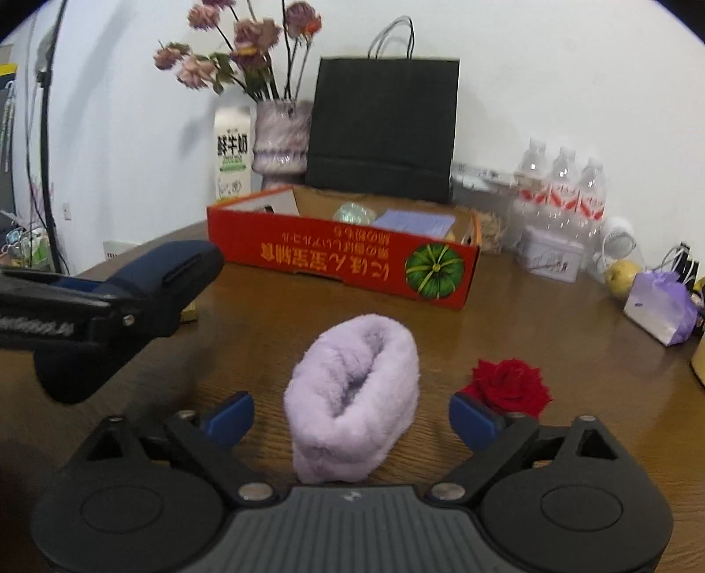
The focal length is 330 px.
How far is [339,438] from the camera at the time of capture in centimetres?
10.7

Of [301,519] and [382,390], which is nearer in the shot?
[301,519]

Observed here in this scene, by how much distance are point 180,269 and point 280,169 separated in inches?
17.94

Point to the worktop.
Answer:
[265, 318]

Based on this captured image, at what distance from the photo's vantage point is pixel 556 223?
1.629 feet

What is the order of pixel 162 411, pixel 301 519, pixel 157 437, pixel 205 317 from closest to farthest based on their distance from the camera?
pixel 301 519 → pixel 157 437 → pixel 162 411 → pixel 205 317

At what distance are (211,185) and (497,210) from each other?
27.08 inches

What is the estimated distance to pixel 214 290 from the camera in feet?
1.076

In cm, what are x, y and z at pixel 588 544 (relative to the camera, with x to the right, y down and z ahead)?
(3.9, 3.8, 3.4)

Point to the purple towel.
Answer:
(355, 397)

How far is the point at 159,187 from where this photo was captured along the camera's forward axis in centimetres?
80.6

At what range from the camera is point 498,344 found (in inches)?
10.84

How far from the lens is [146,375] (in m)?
0.202

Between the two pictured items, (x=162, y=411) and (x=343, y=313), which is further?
(x=343, y=313)

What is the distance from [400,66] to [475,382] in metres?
0.503

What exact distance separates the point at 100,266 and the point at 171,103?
61.6cm

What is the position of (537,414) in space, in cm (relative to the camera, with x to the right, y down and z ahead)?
(10.7, 5.6, 16.4)

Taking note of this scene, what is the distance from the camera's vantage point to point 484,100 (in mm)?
483

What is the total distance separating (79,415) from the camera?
0.510 feet

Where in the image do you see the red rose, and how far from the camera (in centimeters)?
[511,384], 17.1 centimeters
